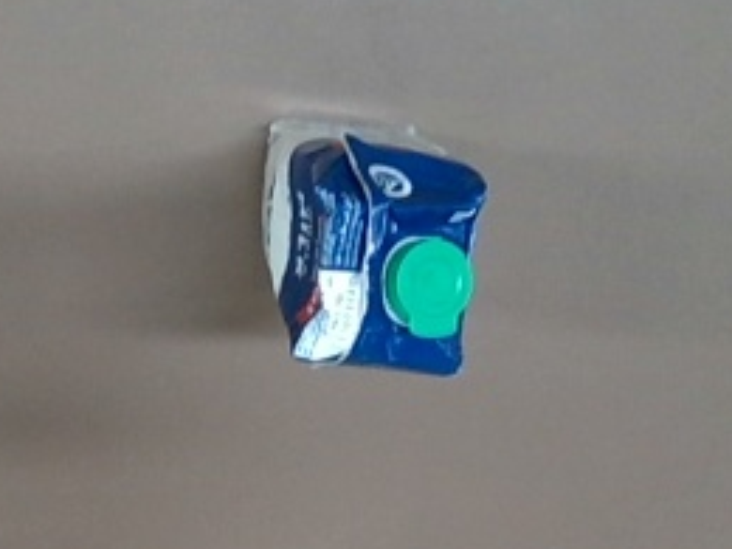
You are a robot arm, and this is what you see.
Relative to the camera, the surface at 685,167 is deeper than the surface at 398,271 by 219 millimetres.
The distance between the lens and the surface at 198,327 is 596 millimetres.
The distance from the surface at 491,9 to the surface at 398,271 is 233 millimetres.
